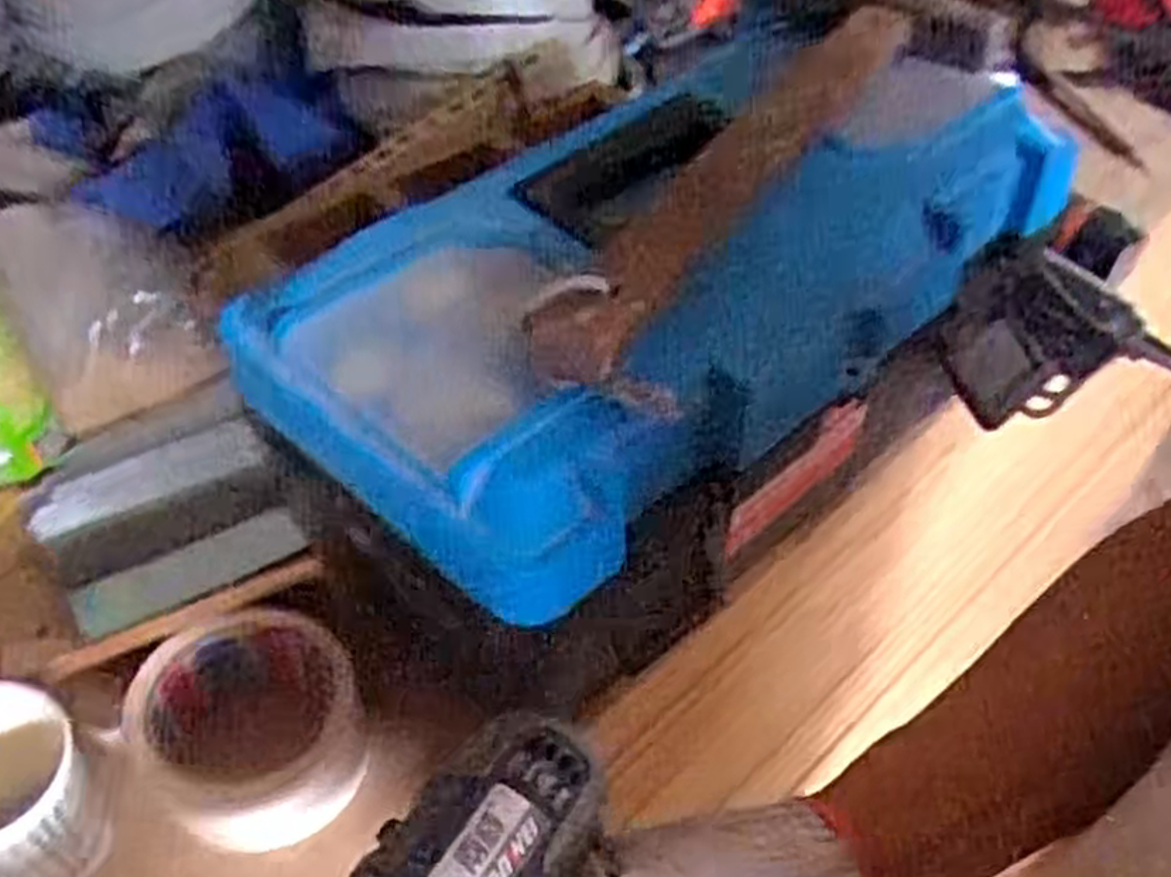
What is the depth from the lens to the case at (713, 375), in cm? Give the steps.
Edge pixels: (407, 547), (1009, 85)
Real span across the line of sight ~ 35.3 cm
Span in the image = sqrt((1009 - 407)**2 + (547 - 85)**2) = 759 px
Focal length ~ 1050 px
Distance = focal length * real span / span in the image = 1050 * 35.3 / 759 = 48.8 cm
